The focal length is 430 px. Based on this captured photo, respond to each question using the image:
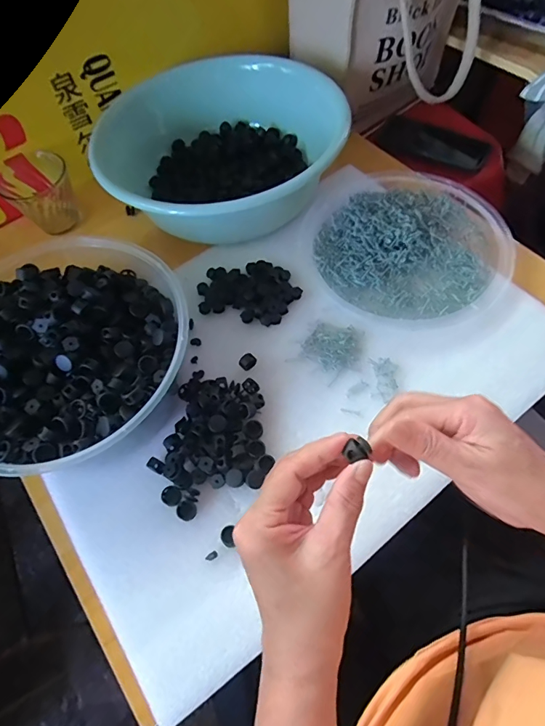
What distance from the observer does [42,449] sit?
0.364 meters

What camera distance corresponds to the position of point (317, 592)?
0.238 m

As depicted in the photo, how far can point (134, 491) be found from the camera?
41.3 cm

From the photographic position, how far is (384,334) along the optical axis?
473 millimetres

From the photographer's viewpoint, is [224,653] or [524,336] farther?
[524,336]

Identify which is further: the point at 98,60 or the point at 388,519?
the point at 98,60

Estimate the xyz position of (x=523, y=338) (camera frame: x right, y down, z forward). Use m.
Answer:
(0.273, -0.026, 0.464)

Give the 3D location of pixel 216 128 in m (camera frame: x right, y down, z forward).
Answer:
(-0.086, -0.356, 0.648)

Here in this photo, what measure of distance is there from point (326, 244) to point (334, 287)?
0.214 ft

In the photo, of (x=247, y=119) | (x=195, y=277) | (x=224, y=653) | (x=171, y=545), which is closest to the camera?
(x=224, y=653)

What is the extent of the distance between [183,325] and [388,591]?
37.3 cm

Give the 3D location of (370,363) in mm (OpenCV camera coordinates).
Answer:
(107, 0, 464)

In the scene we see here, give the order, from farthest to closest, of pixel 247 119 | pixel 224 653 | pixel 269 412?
pixel 247 119 → pixel 269 412 → pixel 224 653

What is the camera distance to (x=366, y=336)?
477 mm

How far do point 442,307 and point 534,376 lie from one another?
0.119 meters

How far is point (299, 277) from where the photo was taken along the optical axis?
522mm

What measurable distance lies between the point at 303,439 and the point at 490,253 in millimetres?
323

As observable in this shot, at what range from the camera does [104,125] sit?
1.727ft

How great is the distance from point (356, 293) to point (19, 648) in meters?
0.620

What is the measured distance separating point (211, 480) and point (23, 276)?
0.946 ft

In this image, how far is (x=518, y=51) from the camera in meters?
0.635

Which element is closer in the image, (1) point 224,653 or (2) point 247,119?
(1) point 224,653

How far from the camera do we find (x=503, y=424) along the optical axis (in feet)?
0.872
